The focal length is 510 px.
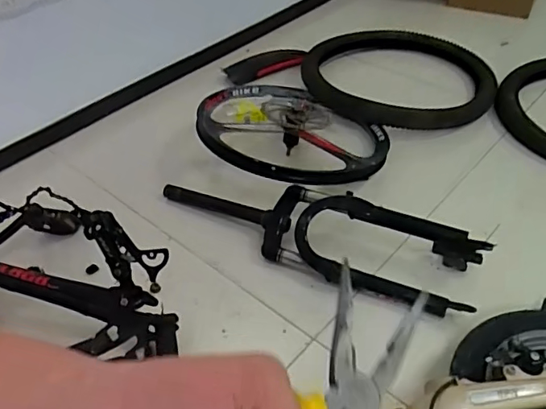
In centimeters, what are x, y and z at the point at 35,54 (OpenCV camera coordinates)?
(-47.4, -30.0, 102.8)

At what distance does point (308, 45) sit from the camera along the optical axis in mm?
1593

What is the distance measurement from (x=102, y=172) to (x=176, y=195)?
0.201 m

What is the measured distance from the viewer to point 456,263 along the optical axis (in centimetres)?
89.2

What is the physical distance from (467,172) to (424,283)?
0.349 m

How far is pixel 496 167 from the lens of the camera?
1.108 m

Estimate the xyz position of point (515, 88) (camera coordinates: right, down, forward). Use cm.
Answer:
(62.5, -29.9, 132.2)

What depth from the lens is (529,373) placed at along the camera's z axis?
644mm

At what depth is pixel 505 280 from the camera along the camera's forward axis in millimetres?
857

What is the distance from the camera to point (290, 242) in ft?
3.220

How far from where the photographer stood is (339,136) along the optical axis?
1116 millimetres

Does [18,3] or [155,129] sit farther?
[155,129]

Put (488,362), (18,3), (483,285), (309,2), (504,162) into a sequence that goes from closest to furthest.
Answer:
(488,362) < (483,285) < (18,3) < (504,162) < (309,2)

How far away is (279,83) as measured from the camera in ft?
4.161

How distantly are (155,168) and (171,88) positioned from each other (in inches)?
10.00

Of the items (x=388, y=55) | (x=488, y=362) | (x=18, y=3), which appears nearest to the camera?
(x=488, y=362)

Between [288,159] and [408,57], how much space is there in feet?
1.863

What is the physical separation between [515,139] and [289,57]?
607 millimetres

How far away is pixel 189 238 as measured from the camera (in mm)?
977

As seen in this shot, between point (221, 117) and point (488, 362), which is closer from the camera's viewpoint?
point (488, 362)

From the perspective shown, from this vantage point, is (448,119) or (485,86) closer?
(448,119)

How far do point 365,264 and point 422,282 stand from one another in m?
0.099

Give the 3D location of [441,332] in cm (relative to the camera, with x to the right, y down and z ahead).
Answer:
(26.6, 20.1, 81.2)
